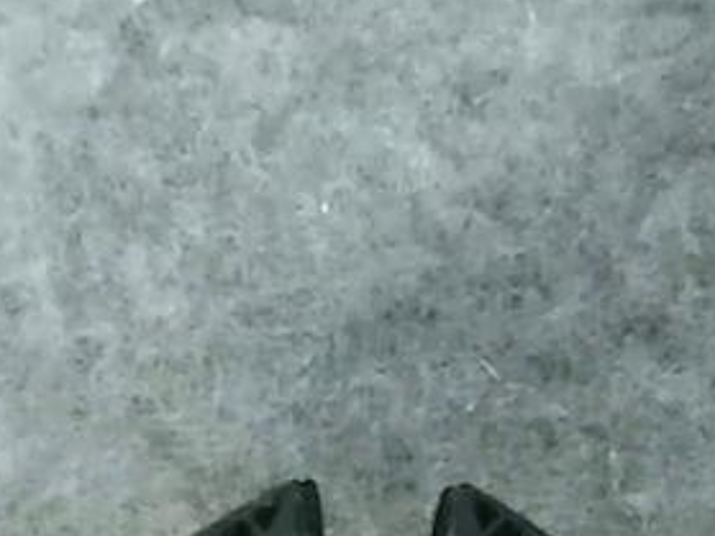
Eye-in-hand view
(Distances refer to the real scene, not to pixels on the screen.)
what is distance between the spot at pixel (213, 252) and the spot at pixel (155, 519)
3.5 centimetres

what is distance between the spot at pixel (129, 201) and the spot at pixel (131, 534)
4.2 centimetres

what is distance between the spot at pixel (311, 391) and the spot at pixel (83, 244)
3.4 centimetres

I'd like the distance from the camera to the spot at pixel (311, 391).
14.9 centimetres

